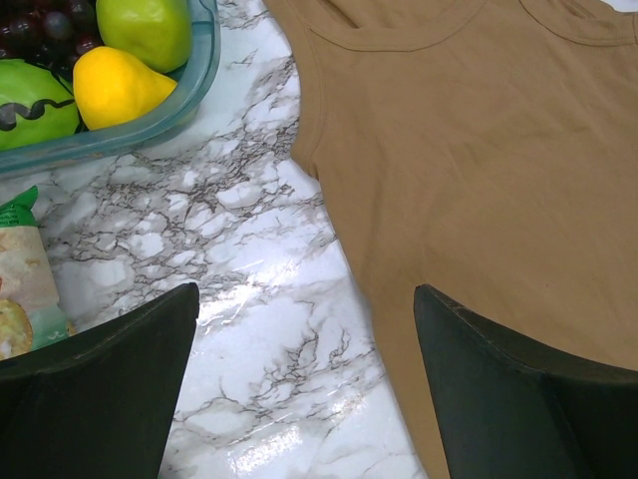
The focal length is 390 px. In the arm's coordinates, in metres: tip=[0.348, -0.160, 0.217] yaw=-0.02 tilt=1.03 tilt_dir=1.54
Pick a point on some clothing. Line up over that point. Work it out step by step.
Clothing: pixel (469, 137)
Where the gripper would land: (309, 299)
Error right in the picture ≈ 0.146 m
Error up in the picture ≈ 0.147 m
Picture right, in the arm's axes = (cos(yaw), sin(yaw)) = (cos(-0.02), sin(-0.02)) = (1.000, -0.020)
Picture up, in the arm's axes = (-sin(yaw), cos(yaw)) = (0.020, 1.000)
Move = error right × picture right + error up × picture up = 0.146 × (1.000, -0.020) + 0.147 × (0.020, 1.000) = (0.149, 0.144) m
Target = tip + move = (0.348, -0.160) + (0.149, 0.144) = (0.497, -0.016) m
Distance to move = √(0.149² + 0.144²) = 0.207 m
Lined up before moving (within 0.02 m)? 0.207 ≥ 0.02, so no
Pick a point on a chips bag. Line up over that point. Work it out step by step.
Chips bag: pixel (34, 323)
Where the gripper would land: (309, 299)
Error right in the picture ≈ -0.192 m
Error up in the picture ≈ -0.019 m
Picture right, in the arm's axes = (cos(yaw), sin(yaw)) = (cos(-0.02), sin(-0.02)) = (1.000, -0.020)
Picture up, in the arm's axes = (-sin(yaw), cos(yaw)) = (0.020, 1.000)
Move = error right × picture right + error up × picture up = -0.192 × (1.000, -0.020) + (-0.019) × (0.020, 1.000) = (-0.192, -0.015) m
Target = tip + move = (0.348, -0.160) + (-0.192, -0.015) = (0.156, -0.175) m
Distance to move = √((-0.192)² + (-0.015)²) = 0.193 m
Lined up before moving (within 0.02 m)? 0.193 ≥ 0.02, so no
